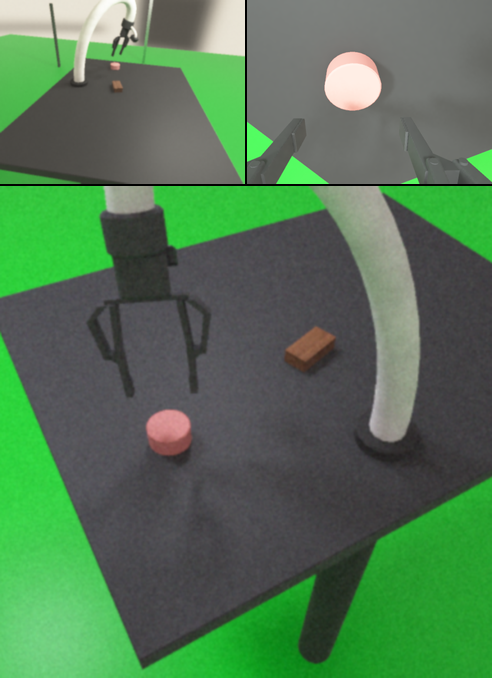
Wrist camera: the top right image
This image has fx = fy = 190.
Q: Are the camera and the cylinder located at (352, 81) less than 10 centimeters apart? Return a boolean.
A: False
